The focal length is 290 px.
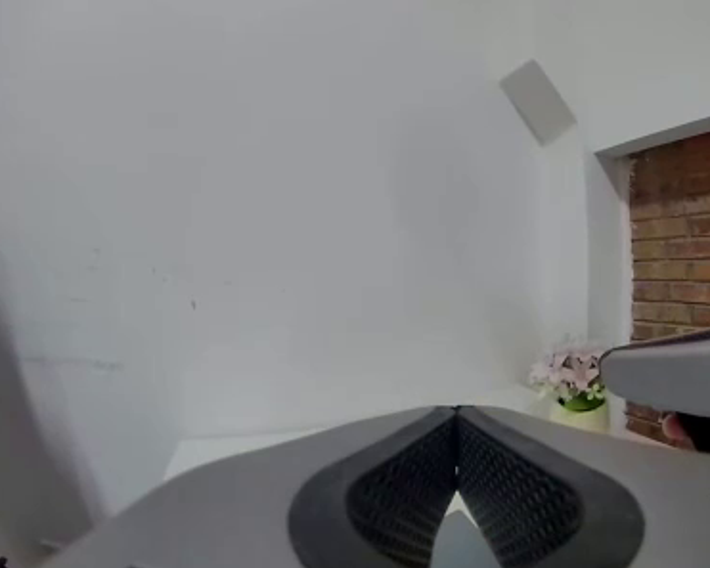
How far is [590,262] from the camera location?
567mm

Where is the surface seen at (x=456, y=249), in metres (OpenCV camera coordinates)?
(0.241, -0.083, 0.664)

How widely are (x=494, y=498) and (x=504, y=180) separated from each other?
2.607 ft

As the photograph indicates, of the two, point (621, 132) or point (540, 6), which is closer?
point (621, 132)

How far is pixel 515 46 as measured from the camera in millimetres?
576

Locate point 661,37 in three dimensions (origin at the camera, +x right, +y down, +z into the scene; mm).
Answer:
(693, -625, 284)

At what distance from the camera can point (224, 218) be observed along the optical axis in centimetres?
57.1

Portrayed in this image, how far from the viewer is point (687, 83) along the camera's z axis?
26.1 cm

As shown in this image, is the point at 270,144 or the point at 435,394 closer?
the point at 270,144

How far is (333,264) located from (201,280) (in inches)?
10.14

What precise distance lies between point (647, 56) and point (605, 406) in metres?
0.868

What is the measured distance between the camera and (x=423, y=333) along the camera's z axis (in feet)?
2.138

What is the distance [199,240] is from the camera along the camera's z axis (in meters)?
0.564

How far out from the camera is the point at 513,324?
2.310 feet

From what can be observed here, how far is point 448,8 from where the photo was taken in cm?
63.8

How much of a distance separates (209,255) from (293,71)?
42.9 centimetres

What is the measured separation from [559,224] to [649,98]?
429 millimetres

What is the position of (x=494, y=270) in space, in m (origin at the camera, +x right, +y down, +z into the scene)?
(0.358, -0.031, 0.687)

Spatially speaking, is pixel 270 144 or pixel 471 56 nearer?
pixel 270 144

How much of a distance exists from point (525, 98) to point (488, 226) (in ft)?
1.371

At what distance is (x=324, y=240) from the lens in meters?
0.607
